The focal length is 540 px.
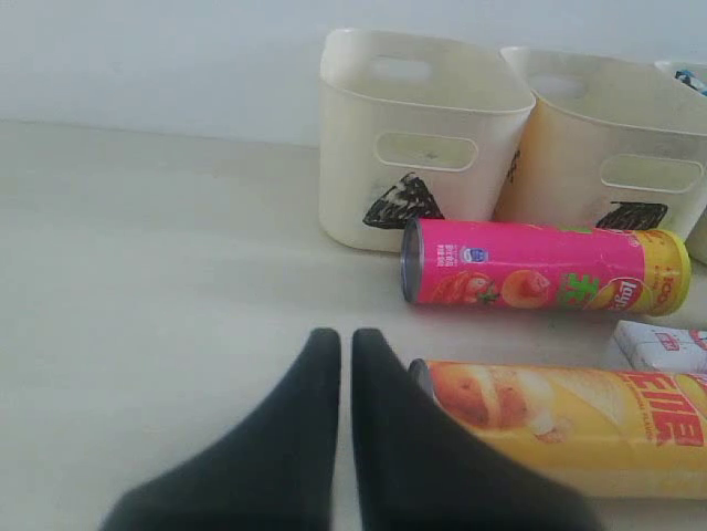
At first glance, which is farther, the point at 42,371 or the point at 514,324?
the point at 514,324

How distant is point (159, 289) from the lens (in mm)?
415

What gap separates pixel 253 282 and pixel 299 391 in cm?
35.6

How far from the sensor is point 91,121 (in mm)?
659

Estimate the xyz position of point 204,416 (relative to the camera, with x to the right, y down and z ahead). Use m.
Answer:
(-0.086, 0.104, 0.323)

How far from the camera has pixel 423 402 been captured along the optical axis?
0.08 meters

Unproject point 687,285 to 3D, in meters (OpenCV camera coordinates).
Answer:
(0.256, 0.035, 0.419)

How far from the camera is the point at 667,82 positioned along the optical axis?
548 millimetres

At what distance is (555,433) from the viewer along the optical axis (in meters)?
0.27

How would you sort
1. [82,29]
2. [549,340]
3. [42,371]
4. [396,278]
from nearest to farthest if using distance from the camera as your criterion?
[42,371]
[549,340]
[396,278]
[82,29]

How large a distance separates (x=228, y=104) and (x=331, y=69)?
15.3 centimetres

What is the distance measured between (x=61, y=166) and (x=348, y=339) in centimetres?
54.9

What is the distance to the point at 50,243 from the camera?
1.467ft

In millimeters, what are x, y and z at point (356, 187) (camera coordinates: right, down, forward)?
(4, -43, 446)

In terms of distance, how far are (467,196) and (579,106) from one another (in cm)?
27.5

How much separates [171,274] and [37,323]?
0.10 metres

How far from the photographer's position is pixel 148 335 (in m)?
0.37

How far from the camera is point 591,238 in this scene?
0.42m

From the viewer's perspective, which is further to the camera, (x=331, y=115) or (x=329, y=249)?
(x=329, y=249)

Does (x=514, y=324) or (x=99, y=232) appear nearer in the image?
(x=514, y=324)

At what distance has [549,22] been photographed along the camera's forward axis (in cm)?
60.4

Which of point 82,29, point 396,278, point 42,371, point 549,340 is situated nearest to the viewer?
point 42,371

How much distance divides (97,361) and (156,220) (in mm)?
174
